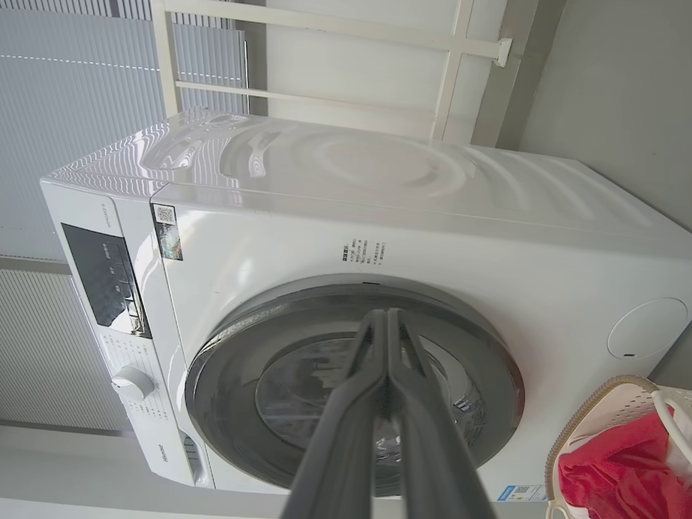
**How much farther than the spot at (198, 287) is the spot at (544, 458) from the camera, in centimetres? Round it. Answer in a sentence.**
The difference in camera distance, the spot at (544, 458) minus the spot at (198, 287), is 13 centimetres.

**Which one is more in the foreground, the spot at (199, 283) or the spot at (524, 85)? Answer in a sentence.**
Depth-wise, of the spot at (199, 283) and the spot at (524, 85), the nearer is the spot at (199, 283).

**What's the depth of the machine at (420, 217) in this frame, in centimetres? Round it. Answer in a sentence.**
The camera sees the machine at (420, 217) at a depth of 40 centimetres.

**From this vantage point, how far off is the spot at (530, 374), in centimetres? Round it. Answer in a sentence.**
Along the camera's viewing axis, the spot at (530, 374) is 48 centimetres out.

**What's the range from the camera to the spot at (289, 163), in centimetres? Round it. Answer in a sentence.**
From the lens, the spot at (289, 163) is about 52 centimetres away.

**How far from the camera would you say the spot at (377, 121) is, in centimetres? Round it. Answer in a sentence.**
The distance between the camera and the spot at (377, 121) comes out to 115 centimetres.

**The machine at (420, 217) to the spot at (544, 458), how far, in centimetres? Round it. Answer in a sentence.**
Going straight from the machine at (420, 217) to the spot at (544, 458) covers 47 centimetres.

